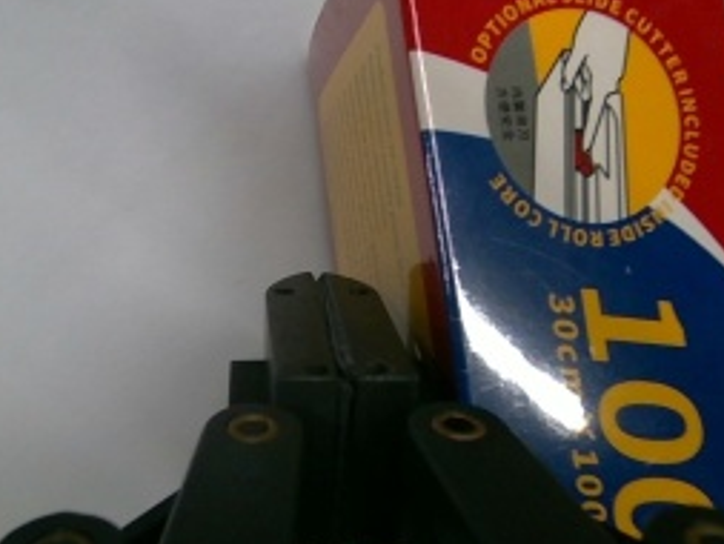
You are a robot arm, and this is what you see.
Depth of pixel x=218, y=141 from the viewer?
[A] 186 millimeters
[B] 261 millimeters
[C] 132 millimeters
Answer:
C
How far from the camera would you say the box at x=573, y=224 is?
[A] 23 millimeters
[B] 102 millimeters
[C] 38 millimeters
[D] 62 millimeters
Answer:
B
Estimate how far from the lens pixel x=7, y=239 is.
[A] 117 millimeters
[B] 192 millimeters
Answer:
A
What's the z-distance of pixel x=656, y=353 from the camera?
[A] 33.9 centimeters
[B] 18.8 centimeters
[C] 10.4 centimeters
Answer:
C
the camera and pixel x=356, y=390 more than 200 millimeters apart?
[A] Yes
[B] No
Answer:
B
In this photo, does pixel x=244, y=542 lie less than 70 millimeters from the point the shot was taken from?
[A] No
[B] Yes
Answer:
B
